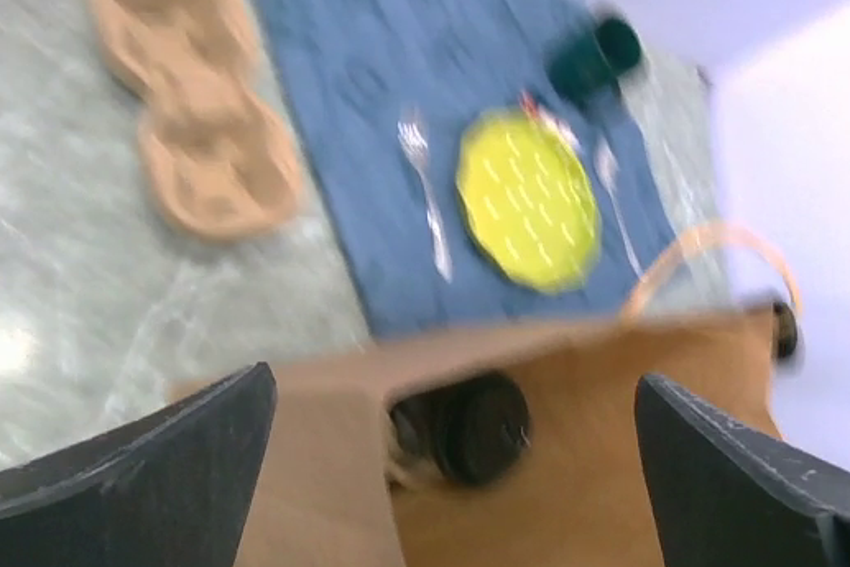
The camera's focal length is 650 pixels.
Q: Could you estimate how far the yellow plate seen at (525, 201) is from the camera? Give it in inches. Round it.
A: The yellow plate seen at (525, 201) sits about 28 in away.
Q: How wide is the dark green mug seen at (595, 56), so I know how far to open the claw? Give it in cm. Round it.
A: Around 8 cm across.
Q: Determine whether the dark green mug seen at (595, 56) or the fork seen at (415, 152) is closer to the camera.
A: That's the fork.
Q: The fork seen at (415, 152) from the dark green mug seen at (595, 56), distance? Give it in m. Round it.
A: About 0.26 m.
